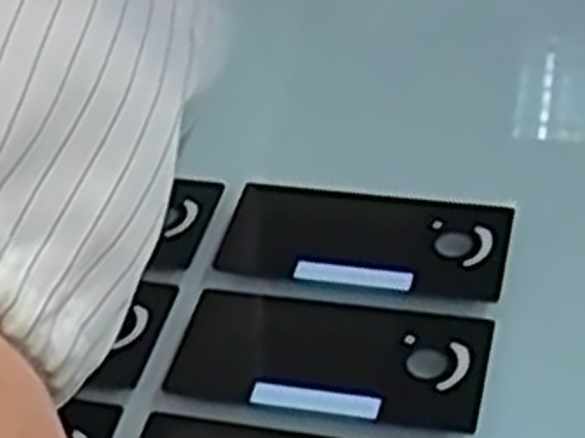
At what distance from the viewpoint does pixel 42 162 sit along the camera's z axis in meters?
0.19

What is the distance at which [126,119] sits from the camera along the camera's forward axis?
19.7 cm

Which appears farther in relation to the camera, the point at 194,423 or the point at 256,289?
the point at 256,289

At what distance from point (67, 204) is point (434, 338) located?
0.249ft

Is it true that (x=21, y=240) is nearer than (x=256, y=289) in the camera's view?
Yes

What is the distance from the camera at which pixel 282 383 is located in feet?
0.71

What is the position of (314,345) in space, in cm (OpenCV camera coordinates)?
(0.4, 2.5, 22.9)

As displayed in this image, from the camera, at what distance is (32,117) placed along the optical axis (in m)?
0.19

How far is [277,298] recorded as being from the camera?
0.24m

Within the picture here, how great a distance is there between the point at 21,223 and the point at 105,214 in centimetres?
1.4

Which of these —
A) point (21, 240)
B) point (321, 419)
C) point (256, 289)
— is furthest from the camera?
point (256, 289)

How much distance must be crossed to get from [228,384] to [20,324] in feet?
0.17

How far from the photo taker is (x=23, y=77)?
7.35 inches

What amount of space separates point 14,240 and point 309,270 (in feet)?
0.24

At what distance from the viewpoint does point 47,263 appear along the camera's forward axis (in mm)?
186

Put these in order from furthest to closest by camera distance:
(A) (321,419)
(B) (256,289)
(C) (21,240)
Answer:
1. (B) (256,289)
2. (A) (321,419)
3. (C) (21,240)

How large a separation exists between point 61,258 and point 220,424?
0.05m

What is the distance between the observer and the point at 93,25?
0.654ft

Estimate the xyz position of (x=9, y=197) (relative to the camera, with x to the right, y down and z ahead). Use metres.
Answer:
(-0.044, -0.003, 0.184)

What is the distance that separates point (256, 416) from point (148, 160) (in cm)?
5.2

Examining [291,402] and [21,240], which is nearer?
[21,240]

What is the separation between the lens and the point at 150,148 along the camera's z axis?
7.84 inches

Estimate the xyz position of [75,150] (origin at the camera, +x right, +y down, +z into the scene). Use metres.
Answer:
(-0.035, -0.011, 0.190)
